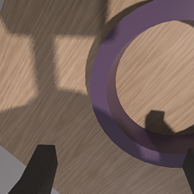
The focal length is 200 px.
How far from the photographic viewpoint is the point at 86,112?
6.38 inches

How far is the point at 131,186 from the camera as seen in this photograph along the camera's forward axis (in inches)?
6.76

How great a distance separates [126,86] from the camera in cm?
14.5

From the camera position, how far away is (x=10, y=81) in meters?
0.18

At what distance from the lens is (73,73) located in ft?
0.51

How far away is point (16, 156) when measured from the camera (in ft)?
0.67

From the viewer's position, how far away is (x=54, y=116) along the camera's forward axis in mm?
173

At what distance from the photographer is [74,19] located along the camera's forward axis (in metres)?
0.14
